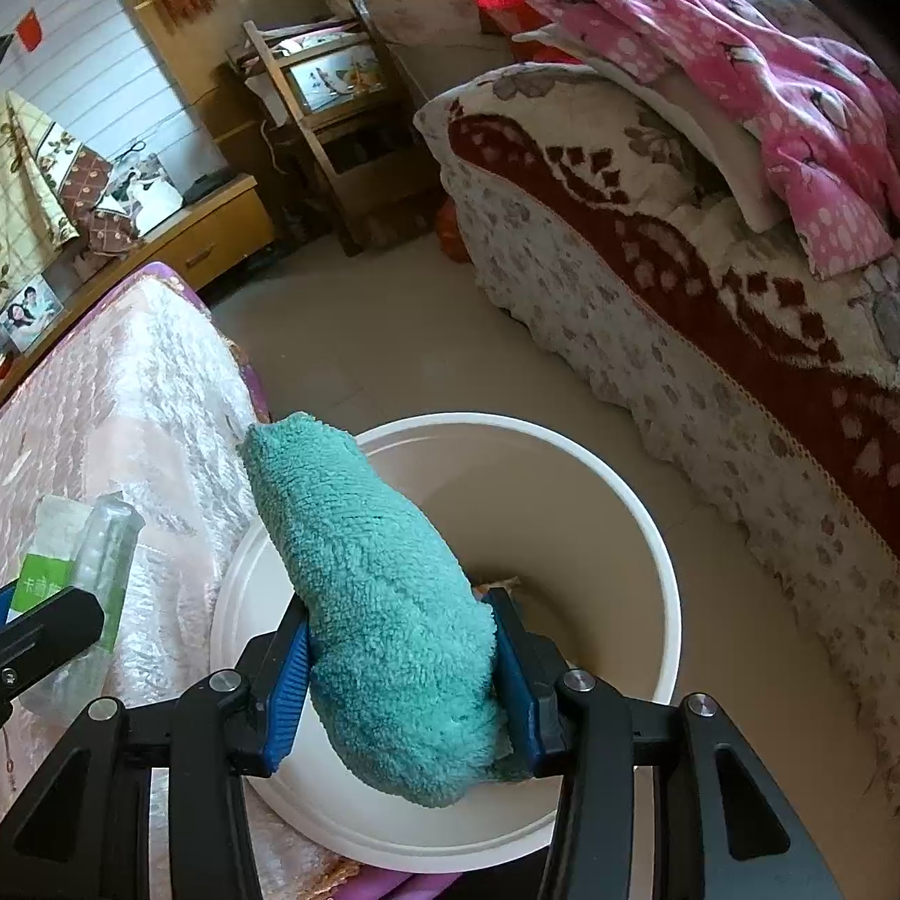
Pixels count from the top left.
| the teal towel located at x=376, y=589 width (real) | 1.5 in. |
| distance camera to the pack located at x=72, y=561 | 4.4 in. |
